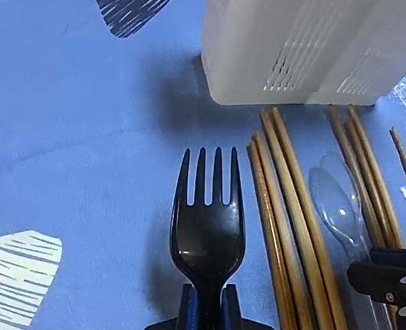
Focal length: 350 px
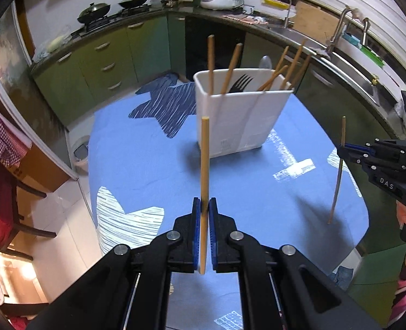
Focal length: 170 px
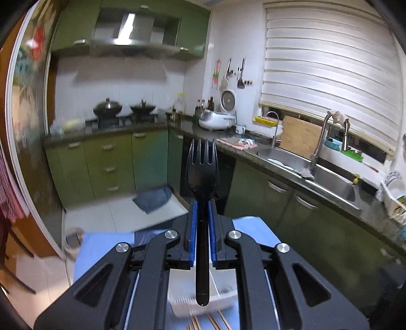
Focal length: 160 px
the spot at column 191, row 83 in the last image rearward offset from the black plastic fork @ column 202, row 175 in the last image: 1752 millimeters
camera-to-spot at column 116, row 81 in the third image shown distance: 1438 millimeters
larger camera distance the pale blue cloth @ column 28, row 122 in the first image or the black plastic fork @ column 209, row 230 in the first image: the pale blue cloth
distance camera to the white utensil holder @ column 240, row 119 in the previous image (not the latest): 239 millimeters
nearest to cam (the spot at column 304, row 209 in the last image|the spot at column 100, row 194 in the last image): the spot at column 304, row 209 in the last image
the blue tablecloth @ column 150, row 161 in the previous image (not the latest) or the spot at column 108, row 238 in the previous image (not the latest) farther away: the blue tablecloth @ column 150, row 161 in the previous image (not the latest)
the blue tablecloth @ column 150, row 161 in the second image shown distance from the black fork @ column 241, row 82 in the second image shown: 224 millimeters
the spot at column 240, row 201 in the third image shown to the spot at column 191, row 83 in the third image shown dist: 1658 millimeters
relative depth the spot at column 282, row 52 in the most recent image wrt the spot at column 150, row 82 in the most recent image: -698 millimeters
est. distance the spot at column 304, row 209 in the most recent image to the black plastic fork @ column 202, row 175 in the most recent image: 750 millimeters
